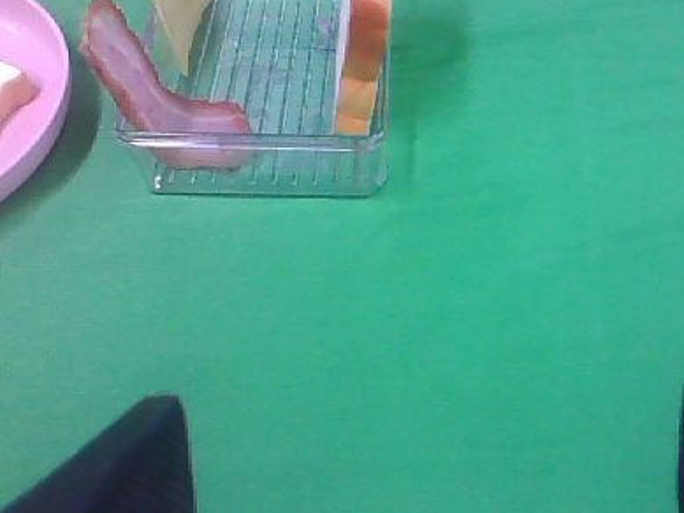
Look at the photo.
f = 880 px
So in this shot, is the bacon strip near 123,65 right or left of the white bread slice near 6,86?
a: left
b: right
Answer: b
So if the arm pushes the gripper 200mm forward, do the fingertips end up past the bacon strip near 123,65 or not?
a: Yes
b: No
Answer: b
